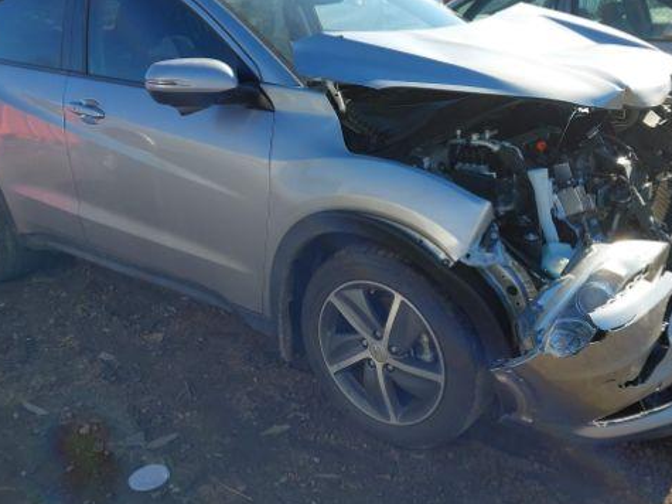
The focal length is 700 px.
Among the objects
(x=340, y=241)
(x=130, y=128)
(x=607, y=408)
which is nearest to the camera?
(x=607, y=408)

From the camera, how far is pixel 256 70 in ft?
9.21

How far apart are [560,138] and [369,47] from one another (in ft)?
2.72

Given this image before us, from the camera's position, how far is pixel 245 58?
2.84 meters

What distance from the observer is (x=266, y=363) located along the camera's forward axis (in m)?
3.45

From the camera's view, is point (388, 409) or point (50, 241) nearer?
point (388, 409)

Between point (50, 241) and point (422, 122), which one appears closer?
point (422, 122)

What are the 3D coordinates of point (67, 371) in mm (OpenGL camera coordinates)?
(-1342, -595, -3525)

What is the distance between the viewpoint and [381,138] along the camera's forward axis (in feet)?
9.00

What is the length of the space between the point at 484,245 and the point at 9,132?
9.16 ft

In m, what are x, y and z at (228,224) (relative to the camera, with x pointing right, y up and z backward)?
(-0.45, 0.12, -2.94)

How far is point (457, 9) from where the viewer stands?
260 inches

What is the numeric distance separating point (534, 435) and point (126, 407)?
1783 millimetres

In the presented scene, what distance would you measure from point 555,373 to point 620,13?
181 inches

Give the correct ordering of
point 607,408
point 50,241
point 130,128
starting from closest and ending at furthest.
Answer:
1. point 607,408
2. point 130,128
3. point 50,241

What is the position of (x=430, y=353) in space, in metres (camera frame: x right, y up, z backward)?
(0.34, -0.37, -2.54)

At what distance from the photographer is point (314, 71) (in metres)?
2.55

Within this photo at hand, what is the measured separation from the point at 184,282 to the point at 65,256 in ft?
6.21

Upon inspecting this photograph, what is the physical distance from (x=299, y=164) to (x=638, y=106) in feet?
4.19

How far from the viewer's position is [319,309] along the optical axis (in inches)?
108

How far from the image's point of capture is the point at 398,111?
2866mm

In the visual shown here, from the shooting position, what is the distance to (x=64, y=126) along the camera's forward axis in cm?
346

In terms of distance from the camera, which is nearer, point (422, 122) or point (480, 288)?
point (480, 288)
